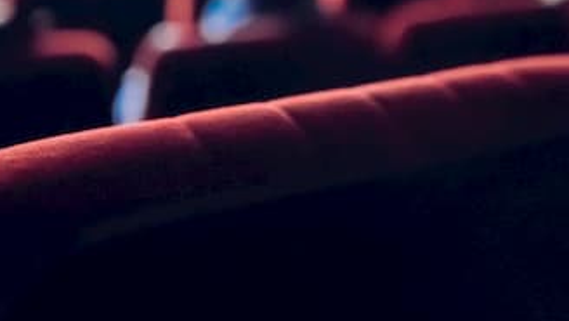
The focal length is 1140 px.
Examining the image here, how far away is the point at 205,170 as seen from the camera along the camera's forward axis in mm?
830

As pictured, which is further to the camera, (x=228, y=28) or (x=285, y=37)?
(x=228, y=28)

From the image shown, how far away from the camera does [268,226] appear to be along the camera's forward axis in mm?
826

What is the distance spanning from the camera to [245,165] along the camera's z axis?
33.2 inches

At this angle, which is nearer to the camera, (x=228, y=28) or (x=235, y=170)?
(x=235, y=170)

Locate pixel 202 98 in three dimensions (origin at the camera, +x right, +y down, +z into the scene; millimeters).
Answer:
(-144, -110, 1996)

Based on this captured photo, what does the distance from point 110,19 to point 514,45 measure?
1.99 m

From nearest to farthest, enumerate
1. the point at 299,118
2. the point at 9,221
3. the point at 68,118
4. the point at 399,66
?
1. the point at 9,221
2. the point at 299,118
3. the point at 68,118
4. the point at 399,66

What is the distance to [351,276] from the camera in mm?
880

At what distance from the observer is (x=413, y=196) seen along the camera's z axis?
0.90m

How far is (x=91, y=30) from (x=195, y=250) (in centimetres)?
330

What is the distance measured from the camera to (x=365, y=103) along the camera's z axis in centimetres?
95

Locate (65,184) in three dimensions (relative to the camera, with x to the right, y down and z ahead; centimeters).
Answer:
(-15, 2, 79)

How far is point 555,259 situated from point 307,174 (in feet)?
0.93

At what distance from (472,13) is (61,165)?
1.72 m

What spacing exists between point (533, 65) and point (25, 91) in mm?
1019

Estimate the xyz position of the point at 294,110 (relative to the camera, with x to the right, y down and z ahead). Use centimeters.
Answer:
(1, -4, 92)

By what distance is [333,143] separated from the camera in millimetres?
891

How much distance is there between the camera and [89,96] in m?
1.92

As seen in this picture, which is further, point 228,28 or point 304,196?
point 228,28

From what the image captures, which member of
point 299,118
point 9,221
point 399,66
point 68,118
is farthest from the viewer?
point 399,66

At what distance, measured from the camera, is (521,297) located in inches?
39.0

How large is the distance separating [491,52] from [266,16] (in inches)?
24.2
